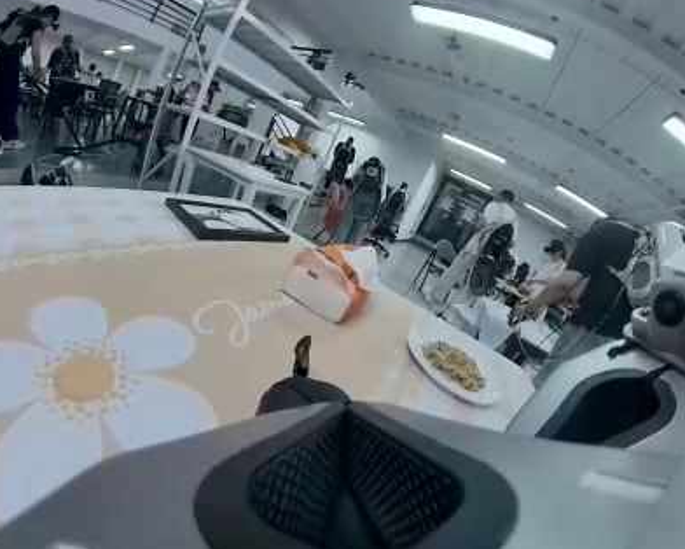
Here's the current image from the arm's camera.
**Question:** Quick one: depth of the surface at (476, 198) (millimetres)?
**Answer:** It's about 4466 millimetres away.

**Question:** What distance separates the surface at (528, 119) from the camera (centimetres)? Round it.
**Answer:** Somewhere near 264 centimetres.

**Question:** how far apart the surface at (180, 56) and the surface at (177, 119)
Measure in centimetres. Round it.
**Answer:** Roughly 61 centimetres in a straight line.

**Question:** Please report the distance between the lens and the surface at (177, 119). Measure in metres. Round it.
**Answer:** Approximately 2.05 metres.

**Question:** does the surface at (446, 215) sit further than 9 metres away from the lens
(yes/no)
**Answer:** no

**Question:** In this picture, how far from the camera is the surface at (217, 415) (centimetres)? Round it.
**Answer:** I'd estimate 15 centimetres.

